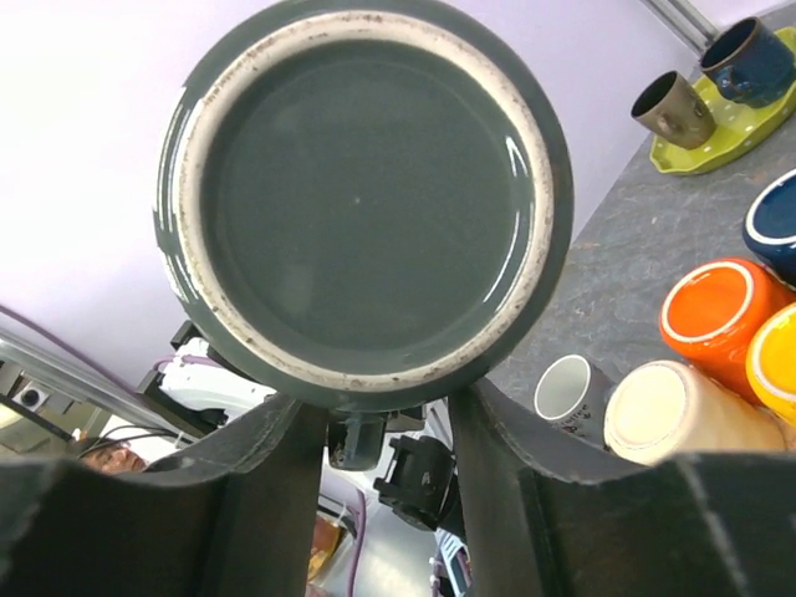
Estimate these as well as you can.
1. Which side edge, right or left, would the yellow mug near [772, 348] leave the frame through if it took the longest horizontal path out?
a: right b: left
b: left
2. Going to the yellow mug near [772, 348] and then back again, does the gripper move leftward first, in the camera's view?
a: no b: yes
a: no
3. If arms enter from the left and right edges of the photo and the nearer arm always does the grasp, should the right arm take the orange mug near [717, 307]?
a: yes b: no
a: yes
